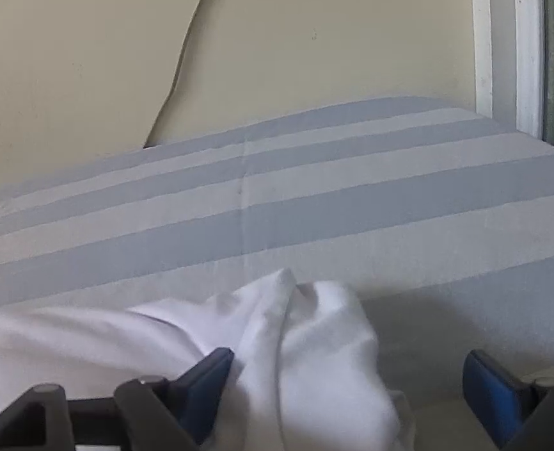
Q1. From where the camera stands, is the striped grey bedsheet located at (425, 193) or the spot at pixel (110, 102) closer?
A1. The closer one is the striped grey bedsheet located at (425, 193).

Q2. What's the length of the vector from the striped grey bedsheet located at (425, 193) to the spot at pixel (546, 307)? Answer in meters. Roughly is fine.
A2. That's roughly 0.11 metres.

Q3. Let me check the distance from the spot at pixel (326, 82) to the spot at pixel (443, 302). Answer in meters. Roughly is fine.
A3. Close to 0.37 metres.

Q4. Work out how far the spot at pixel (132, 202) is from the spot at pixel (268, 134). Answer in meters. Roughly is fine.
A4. Estimated: 0.15 metres.

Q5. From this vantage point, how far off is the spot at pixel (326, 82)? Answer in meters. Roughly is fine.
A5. Roughly 0.51 metres from the viewpoint.

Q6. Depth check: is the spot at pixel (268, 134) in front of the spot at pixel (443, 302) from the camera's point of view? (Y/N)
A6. N

